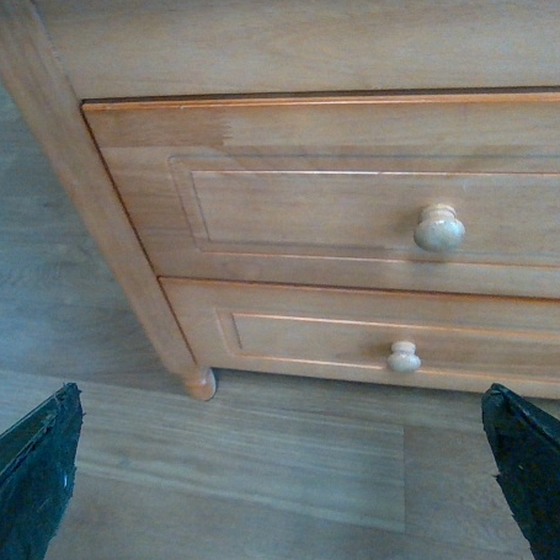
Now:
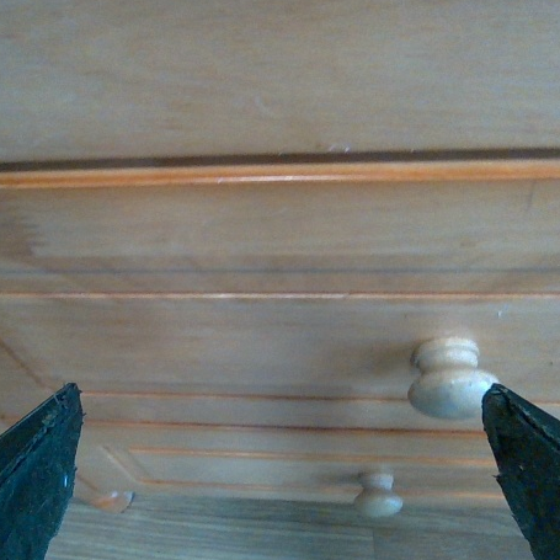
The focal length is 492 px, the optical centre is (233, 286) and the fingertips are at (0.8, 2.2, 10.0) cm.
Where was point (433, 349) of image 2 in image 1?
[429, 210]
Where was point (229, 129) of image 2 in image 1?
[327, 78]
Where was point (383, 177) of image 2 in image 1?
[395, 101]
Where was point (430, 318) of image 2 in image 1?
[426, 189]
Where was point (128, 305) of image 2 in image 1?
[263, 179]
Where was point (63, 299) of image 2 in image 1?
[229, 174]
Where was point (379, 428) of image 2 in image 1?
[403, 289]
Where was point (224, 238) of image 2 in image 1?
[319, 135]
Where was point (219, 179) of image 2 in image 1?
[321, 102]
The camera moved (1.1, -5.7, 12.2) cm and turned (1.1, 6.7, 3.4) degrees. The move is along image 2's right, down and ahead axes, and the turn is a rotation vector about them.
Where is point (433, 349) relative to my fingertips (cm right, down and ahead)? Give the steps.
Match in image 1: (429, 210)
Lens distortion: small
Without the rotation = (429, 210) rotated by (-1.1, -6.7, -3.4) degrees = (360, 213)
Parallax in y = 213 − 349 = -136 px
Pixels from centre = 213 − 286 = -73 px
Depth = (focal length × move down − pixels from centre × move ahead) / parallax = (492 × (-5.7) − (-73) × 12.2) / (-136) = (-2804.4 − (-890.6)) / (-136) = -1913.8 / (-136) = 14.1 cm
Right of the camera = (x − centre x) × depth / focal length = (433 − 233) × 14.1 / 492 = 5.7 cm
Down from the camera = (y − centre y) × depth / focal length = (349 − 286) × 14.1 / 492 = 1.8 cm
Offset = (right, down, depth) − fingertips = (5.7, 1.8, 14.1) − (0.8, 2.2, 10.0) = (4.9, -0.4, 4.1) cm
If I closed now, would that point be between the fingertips? no
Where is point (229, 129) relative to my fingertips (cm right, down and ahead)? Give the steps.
Match in image 1: (327, 78)
Lens distortion: too large to triangulate
Depth by eye ≈ 8.9 cm
Right of the camera = (x − centre x) × depth / focal length = (229 − 233) × 8.9 / 492 = -0.1 cm
Down from the camera = (y − centre y) × depth / focal length = (129 − 286) × 8.9 / 492 = -2.8 cm
Offset = (right, down, depth) − fingertips = (-0.1, -2.8, 8.9) − (0.8, 2.2, 10.0) = (-0.9, -5.0, -1.1) cm
If I closed now, would that point be between the fingertips? no
